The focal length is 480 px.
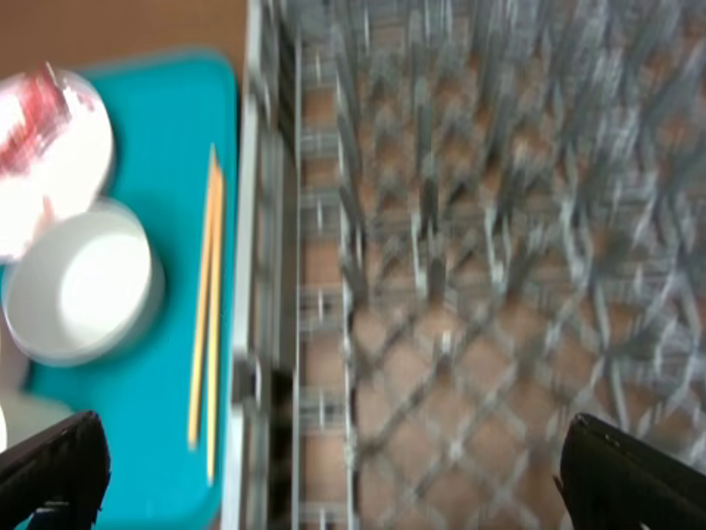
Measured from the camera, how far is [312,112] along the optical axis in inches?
16.25

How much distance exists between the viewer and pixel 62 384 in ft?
1.208

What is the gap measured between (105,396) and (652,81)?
1.575ft

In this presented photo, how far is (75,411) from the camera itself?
0.359m

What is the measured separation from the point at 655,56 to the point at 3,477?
45.5 cm

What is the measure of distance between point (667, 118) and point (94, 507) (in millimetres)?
415

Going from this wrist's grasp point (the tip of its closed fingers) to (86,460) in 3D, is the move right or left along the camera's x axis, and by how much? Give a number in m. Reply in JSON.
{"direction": "left", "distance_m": 0.045}

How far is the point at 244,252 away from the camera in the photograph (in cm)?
27.0

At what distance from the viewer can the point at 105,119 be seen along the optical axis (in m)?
0.428

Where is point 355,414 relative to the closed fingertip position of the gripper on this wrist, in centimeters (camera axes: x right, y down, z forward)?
(0.6, 6.7, 23.2)

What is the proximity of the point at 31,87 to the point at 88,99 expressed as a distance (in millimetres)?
54

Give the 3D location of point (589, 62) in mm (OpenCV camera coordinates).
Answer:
(183, -157, 375)

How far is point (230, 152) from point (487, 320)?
253mm

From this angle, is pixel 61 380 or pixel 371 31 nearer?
pixel 61 380

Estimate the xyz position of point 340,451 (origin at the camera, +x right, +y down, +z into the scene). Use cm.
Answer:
(-0.9, 12.4, 31.9)

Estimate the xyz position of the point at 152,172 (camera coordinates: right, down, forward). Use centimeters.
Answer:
(-18.0, -8.2, 42.0)

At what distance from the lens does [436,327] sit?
337 millimetres

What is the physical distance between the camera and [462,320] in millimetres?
335

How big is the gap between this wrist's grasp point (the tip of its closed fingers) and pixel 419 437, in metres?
0.240

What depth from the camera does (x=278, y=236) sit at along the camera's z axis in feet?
1.045

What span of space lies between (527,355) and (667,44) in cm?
26.4

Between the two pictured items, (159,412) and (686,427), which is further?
(159,412)

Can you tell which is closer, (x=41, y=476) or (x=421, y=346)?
(x=41, y=476)

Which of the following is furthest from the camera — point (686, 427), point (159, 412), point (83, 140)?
point (83, 140)

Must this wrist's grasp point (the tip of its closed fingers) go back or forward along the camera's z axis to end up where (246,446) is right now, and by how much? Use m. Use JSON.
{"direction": "forward", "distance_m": 0.148}

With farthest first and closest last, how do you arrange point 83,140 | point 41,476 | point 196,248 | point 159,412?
1. point 83,140
2. point 196,248
3. point 159,412
4. point 41,476

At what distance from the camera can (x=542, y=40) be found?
39.0 centimetres
